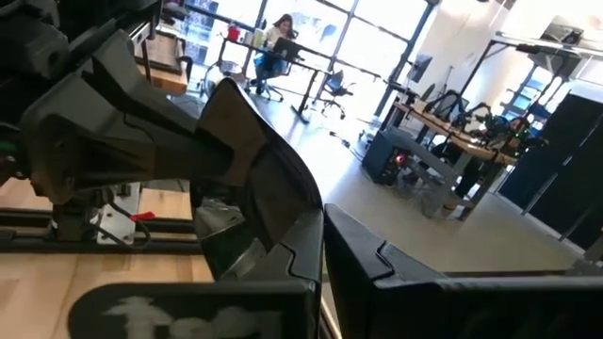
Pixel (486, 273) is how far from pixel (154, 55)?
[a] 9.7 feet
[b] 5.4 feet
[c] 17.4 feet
[a]

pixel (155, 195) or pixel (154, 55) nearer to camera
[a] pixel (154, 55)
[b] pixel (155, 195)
[b]

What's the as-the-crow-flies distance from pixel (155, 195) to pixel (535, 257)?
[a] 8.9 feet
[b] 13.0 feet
[b]

